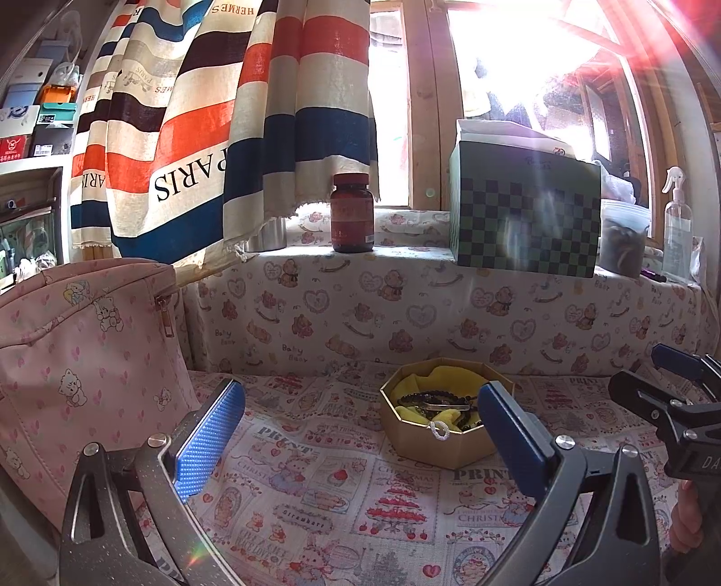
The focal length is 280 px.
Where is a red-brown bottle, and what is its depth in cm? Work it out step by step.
Position in the image: (351, 200)
Opposite edges: (330, 213), (373, 212)
Size in the image = √((373 − 330)² + (213 − 212)²) = 43 px
Real size ≈ 5.4 cm
Distance from the camera = focal length × real size ÷ size in the image = 280 × 5.4 ÷ 43 = 35.2 cm
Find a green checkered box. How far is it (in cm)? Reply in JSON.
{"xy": [524, 210], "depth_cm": 23.8}
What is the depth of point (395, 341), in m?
0.345
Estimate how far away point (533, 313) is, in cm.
29.2
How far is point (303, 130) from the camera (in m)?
0.262
